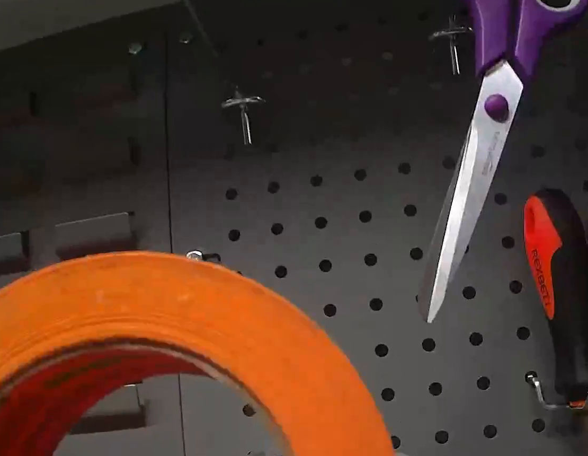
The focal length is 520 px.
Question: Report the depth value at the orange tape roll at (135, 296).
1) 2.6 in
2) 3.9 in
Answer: 2) 3.9 in

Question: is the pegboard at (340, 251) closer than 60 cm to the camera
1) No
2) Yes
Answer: 2) Yes

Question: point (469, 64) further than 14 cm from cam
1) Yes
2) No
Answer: 1) Yes

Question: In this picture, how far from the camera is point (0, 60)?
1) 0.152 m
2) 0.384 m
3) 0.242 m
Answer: 2) 0.384 m

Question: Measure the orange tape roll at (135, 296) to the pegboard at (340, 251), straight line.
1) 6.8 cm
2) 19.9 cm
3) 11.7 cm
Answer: 2) 19.9 cm

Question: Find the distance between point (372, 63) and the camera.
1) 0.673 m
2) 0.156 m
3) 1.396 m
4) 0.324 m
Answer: 4) 0.324 m

